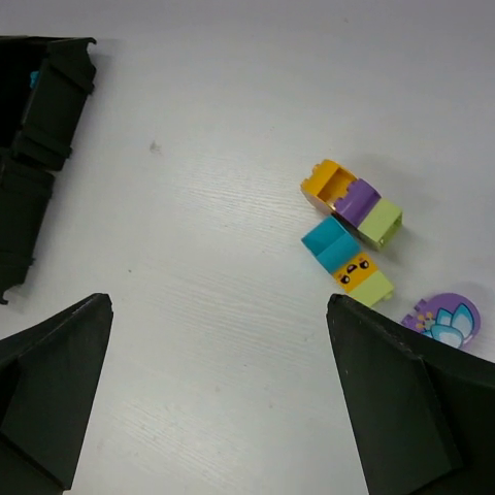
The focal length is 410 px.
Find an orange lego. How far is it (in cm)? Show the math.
Pixel: (329, 180)
Opposite edges: (311, 173), (341, 196)
Apparent size = sqrt((341 - 311)^2 + (196 - 173)^2) = 38 px
Actual size ≈ 3.1 cm
Depth = focal length * actual size / apparent size = 410 * 3.1 / 38 = 33.4 cm
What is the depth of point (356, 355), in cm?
11.7
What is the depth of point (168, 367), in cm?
41.2
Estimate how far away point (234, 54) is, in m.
0.451
